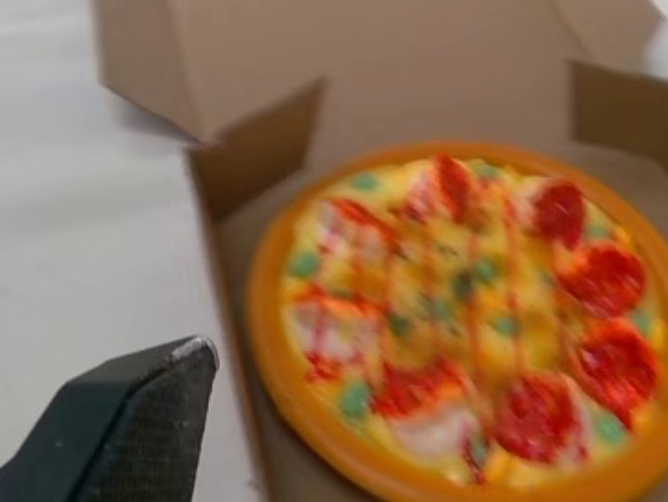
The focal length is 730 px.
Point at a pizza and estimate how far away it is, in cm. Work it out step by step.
Pixel: (471, 316)
Edges: (281, 265), (661, 373)
Span in pixels = sqrt((661 - 281)**2 + (373 - 265)**2) = 395 px
Actual span ~ 14.4 cm
Depth = focal length * actual span / span in pixels = 730 * 14.4 / 395 = 26.6 cm
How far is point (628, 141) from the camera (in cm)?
34.4
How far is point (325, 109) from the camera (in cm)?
34.2
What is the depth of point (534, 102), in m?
0.363
